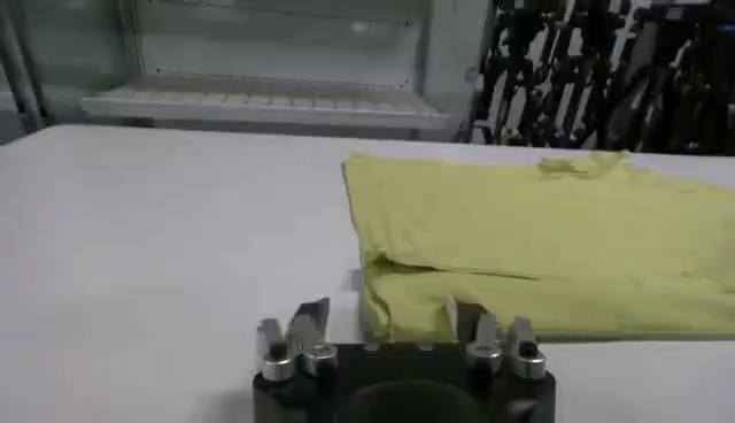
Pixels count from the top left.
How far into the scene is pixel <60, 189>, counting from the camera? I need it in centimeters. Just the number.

34.1

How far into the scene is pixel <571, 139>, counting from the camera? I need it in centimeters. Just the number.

135.2

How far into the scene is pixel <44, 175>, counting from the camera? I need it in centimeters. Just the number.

36.4

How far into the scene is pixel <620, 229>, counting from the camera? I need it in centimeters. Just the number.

36.0

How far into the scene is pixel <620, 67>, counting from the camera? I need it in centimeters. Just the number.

138.0

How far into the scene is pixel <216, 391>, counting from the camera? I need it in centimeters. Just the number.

17.6

